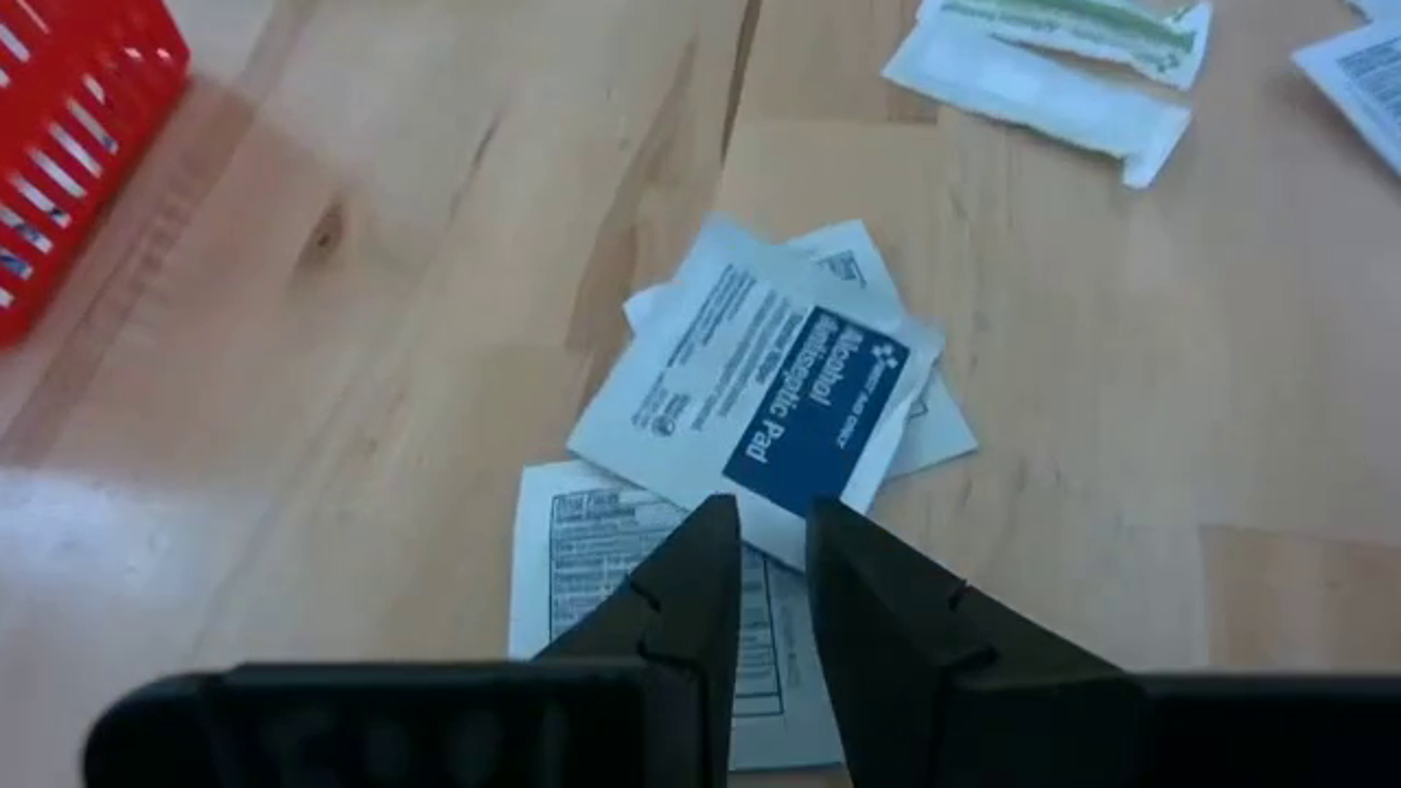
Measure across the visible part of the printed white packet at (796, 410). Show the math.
Real size ≈ 4.9 cm
Edge pixels: (647, 333), (891, 460)
Apparent size = √((891 − 647)² + (460 − 333)²) = 275 px
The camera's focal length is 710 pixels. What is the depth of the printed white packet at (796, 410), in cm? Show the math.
Distance from the camera = focal length × real size ÷ apparent size = 710 × 4.9 ÷ 275 = 12.7 cm
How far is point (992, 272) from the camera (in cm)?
13.3
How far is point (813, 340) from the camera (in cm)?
12.8
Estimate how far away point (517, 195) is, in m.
0.15
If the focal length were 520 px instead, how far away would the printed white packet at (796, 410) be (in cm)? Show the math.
Distance from the camera = focal length × real size ÷ apparent size = 520 × 4.9 ÷ 275 = 9.3 cm
